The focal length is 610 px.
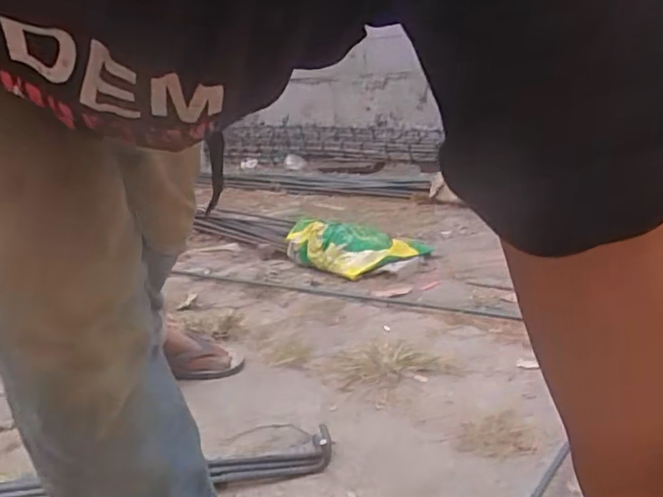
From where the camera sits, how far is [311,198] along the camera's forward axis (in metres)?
2.60

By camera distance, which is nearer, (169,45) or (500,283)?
(169,45)

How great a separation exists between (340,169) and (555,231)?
2.72 meters

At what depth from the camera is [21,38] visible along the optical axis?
26.0 centimetres

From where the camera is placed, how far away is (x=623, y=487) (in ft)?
0.80

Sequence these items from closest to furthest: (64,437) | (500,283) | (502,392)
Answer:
(64,437) < (502,392) < (500,283)

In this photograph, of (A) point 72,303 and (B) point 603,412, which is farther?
(A) point 72,303

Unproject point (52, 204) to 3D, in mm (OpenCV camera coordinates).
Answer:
(-160, -25, 357)

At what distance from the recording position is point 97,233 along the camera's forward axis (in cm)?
36.5

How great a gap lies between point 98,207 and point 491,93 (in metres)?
0.23

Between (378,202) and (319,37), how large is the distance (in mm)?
1868

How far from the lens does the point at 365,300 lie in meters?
1.44

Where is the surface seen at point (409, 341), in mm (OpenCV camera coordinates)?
(153, 181, 1193)

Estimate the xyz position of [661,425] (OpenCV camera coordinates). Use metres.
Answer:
(0.131, 0.070, 0.239)

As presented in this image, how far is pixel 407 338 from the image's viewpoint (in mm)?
1207

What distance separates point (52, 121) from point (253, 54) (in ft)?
0.67

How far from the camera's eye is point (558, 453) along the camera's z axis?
2.609 ft

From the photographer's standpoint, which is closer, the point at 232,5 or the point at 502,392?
the point at 232,5

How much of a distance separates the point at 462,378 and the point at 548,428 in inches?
8.22

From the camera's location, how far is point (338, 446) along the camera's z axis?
0.91 metres

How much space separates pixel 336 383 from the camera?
1.09 m

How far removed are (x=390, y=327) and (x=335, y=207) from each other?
48.87 inches

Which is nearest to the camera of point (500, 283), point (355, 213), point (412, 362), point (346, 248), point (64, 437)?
point (64, 437)
